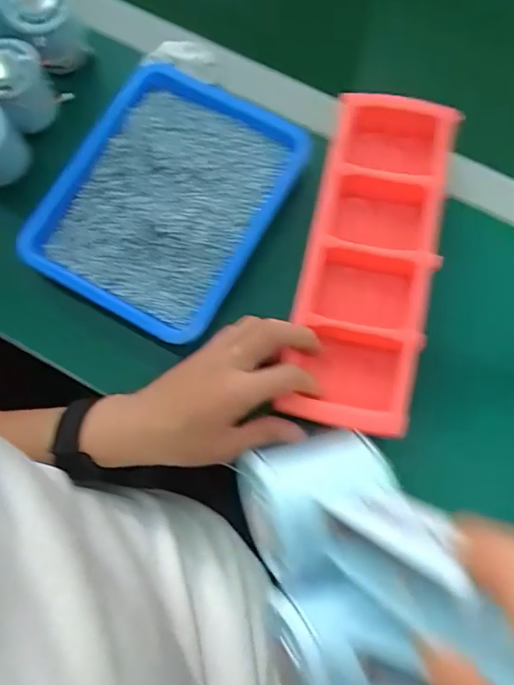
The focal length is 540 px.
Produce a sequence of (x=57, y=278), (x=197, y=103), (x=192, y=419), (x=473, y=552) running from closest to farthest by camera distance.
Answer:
(x=473, y=552)
(x=192, y=419)
(x=57, y=278)
(x=197, y=103)

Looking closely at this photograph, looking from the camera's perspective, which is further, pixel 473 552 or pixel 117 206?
pixel 117 206

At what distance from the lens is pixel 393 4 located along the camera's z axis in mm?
813

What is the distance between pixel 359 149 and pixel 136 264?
0.736 feet

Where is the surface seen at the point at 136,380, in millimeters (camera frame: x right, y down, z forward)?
(-97, 30, 436)

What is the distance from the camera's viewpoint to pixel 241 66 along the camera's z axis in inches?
19.54

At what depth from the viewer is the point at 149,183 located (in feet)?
1.542

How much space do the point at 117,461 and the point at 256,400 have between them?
11.2 cm

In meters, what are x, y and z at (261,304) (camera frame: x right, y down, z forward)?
(0.003, -0.030, 0.427)

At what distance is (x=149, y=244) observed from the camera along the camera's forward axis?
0.456 metres

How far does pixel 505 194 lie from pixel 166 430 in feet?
1.189

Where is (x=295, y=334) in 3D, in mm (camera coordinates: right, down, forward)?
(28, -6, 388)

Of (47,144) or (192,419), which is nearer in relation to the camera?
(192,419)

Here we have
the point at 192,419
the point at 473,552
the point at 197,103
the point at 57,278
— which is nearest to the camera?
the point at 473,552

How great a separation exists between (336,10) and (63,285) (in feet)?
2.427

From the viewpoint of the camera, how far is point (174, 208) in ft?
1.502

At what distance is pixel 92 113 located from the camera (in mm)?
499

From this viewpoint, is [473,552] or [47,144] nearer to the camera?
[473,552]

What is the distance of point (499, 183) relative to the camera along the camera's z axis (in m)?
0.485

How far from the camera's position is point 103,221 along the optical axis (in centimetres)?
46.1

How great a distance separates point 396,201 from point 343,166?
5.5 cm

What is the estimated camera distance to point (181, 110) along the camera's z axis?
0.483 metres

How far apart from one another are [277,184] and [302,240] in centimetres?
6.0
